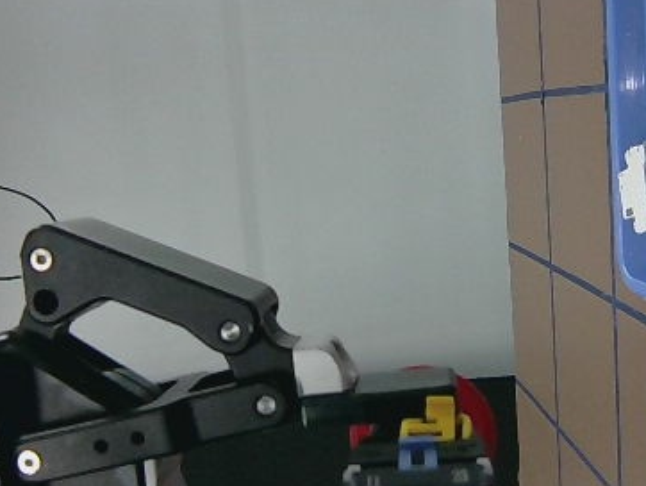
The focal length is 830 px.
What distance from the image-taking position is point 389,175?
2444 mm

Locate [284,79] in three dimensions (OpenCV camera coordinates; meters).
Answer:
(-0.111, -0.474, 2.412)

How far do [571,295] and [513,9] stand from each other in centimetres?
44.7

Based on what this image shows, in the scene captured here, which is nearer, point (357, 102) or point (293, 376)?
point (293, 376)

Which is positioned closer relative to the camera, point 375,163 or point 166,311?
point 166,311

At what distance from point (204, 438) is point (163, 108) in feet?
7.594

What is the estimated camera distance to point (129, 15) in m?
2.396

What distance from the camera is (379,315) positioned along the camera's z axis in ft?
8.221

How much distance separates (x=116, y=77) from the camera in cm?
242.4

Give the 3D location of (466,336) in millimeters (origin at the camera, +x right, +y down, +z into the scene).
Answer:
(437, 285, 2508)

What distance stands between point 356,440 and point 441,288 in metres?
2.315

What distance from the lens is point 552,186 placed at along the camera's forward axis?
3.623ft

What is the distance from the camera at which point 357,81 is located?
240.7 cm

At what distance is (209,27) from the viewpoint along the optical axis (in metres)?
2.395

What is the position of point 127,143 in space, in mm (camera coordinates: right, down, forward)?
(-568, -289, 2450)

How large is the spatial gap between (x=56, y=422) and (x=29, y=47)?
95.36 inches

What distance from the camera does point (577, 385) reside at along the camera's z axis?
1.072m

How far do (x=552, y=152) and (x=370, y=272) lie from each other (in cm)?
142.2

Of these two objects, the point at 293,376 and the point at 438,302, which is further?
the point at 438,302

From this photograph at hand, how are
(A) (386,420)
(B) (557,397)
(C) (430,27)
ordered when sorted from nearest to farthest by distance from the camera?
(A) (386,420) < (B) (557,397) < (C) (430,27)

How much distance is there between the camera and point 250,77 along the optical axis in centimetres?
241.3

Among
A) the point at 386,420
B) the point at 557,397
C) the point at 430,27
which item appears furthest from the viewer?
the point at 430,27

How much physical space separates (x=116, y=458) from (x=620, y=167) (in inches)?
28.06
